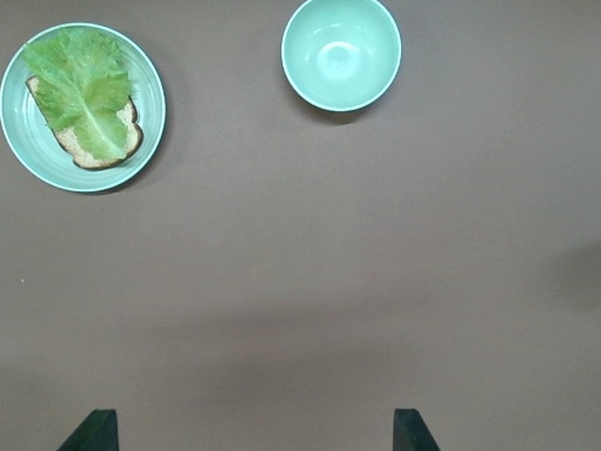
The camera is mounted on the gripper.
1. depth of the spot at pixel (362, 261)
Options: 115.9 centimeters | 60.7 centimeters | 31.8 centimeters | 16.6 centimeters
60.7 centimeters
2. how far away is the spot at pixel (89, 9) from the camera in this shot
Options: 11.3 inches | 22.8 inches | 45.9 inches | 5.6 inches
22.8 inches
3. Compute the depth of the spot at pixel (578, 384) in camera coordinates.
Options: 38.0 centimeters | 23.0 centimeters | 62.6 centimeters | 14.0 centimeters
62.6 centimeters
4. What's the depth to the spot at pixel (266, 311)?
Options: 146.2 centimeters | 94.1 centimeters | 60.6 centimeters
60.6 centimeters
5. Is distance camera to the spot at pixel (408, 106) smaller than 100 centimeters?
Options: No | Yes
Yes
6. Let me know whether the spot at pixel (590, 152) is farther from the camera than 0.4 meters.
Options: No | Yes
Yes
